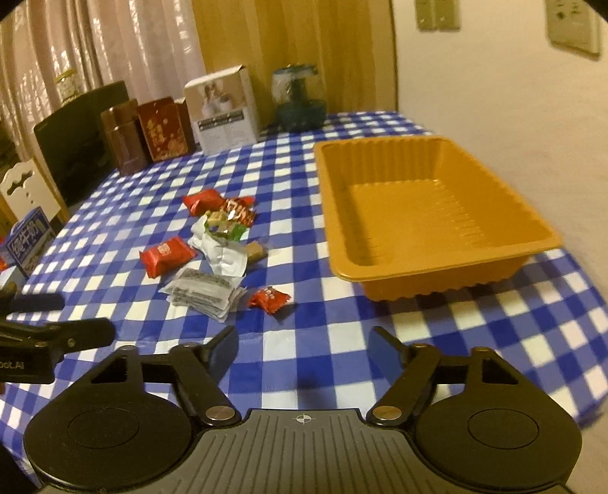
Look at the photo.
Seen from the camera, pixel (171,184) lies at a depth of 523 mm.
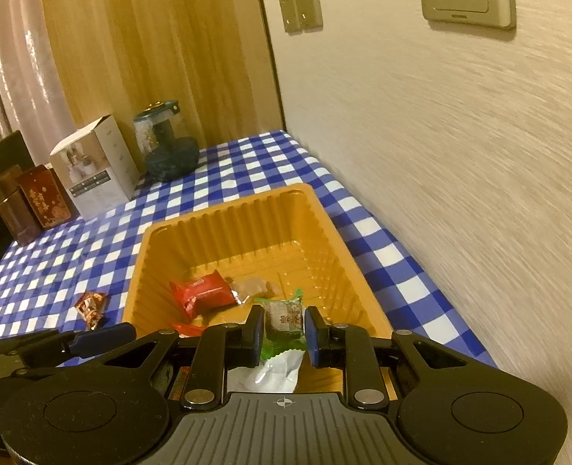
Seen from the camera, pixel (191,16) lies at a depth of 488 mm.
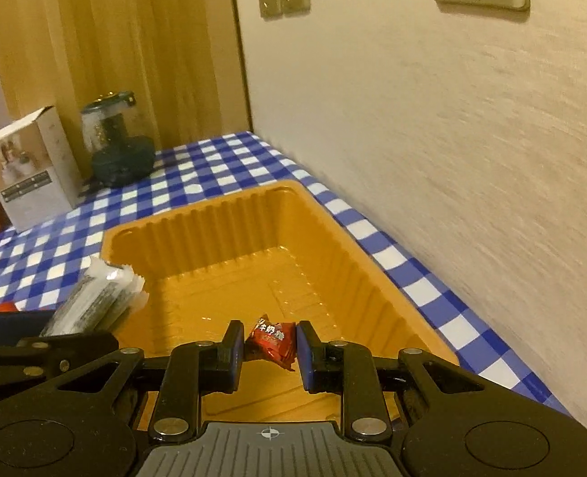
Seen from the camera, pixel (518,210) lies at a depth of 206 mm.
